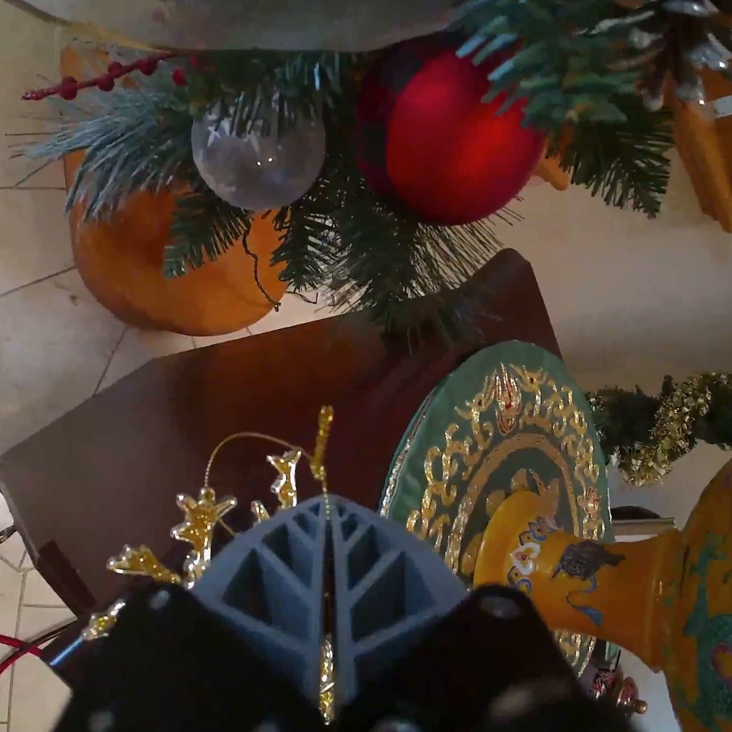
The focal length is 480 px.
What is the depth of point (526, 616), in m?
0.065
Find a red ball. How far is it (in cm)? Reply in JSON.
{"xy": [435, 147], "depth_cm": 17.0}
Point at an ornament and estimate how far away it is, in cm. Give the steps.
Location: (255, 171)
Endpoints: (192, 155), (321, 167)
Apparent span = √((321 − 192)² + (167 − 155)²) = 130 px
Real span ≈ 7.4 cm
Depth = focal length × real span / apparent span = 480 × 7.4 / 130 = 27.3 cm
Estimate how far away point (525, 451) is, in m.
0.271
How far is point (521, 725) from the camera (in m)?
0.047
